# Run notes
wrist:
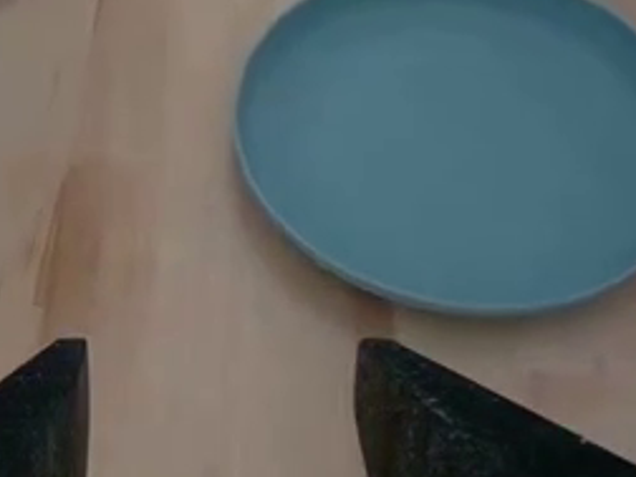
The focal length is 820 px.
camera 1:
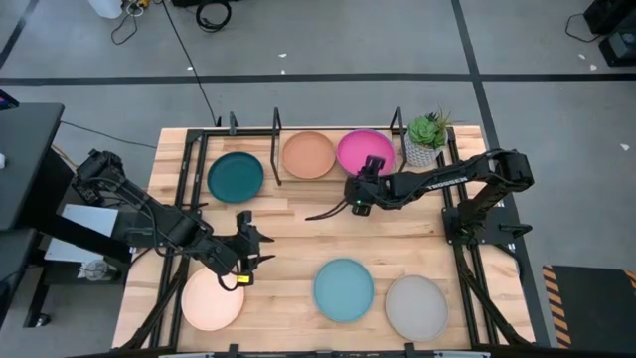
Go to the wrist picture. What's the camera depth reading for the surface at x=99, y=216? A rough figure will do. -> Looks like 35 centimetres.
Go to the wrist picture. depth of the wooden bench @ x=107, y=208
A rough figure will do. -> 35 centimetres or so.
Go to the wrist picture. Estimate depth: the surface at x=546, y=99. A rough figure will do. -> Somewhere near 40 centimetres.
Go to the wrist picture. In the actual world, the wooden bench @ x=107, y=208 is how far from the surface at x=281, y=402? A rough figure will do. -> ~12 centimetres
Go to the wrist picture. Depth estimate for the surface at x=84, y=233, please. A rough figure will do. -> Its depth is about 34 centimetres.
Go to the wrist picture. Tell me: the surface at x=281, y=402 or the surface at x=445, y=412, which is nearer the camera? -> The surface at x=445, y=412 is nearer.
